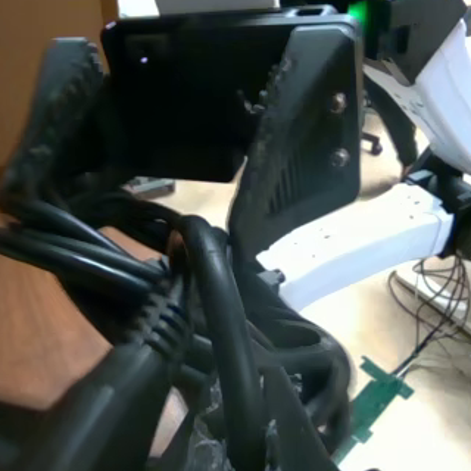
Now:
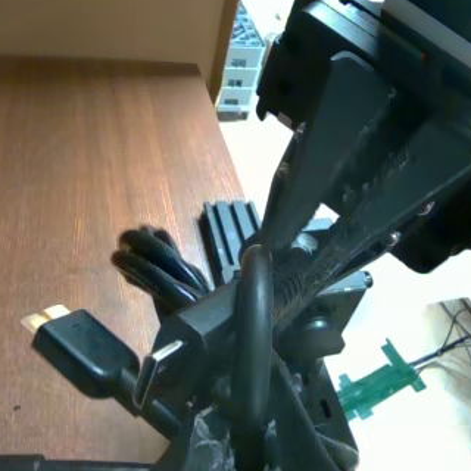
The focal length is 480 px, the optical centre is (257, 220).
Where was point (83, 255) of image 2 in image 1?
[26, 345]
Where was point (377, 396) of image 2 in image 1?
[371, 415]
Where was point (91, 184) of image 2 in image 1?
[21, 279]
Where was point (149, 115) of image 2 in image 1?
hidden
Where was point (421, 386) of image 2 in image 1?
[409, 391]
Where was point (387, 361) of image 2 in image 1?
[370, 378]
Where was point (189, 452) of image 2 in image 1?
on the gripper
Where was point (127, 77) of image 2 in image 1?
hidden
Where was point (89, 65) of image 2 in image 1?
out of view
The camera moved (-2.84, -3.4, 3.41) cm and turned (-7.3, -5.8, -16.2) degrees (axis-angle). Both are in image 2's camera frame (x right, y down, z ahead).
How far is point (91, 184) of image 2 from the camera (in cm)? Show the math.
Match in image 1: (21, 279)
Lens distortion: small
With the camera's turn undone = (21, 279) rotated by (7.3, 5.8, 16.2) degrees = (80, 159)
Shift in y = 159 - 184 = -25 px
Pixels from centre = 159 - 220 = -61 px
Depth = (focal length * move down - pixels from centre * move ahead) / shift = (480 * (-3.4) - (-61) * 3.41) / (-25) = (-1632 - (-208.01)) / (-25) = -1423.99 / (-25) = 57.0 cm
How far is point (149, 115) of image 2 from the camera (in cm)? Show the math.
Match in image 1: hidden, so can't triangulate
Depth by eye ≈ 67.7 cm
